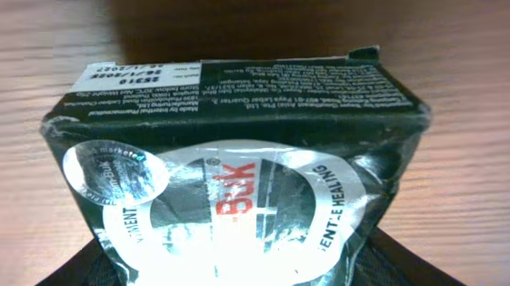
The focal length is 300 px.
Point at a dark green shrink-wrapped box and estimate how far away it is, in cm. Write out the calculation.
Position in the image: (232, 159)
Opposite edges: (68, 182), (406, 163)
Size in pixels = √((406 - 68)² + (182 - 163)²) = 339 px
Physical size ≈ 6.1 cm
Depth = focal length × physical size / size in pixels = 300 × 6.1 / 339 = 5.4 cm
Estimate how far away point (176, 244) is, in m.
0.061
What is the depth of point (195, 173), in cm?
5.2
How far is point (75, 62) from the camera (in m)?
0.078
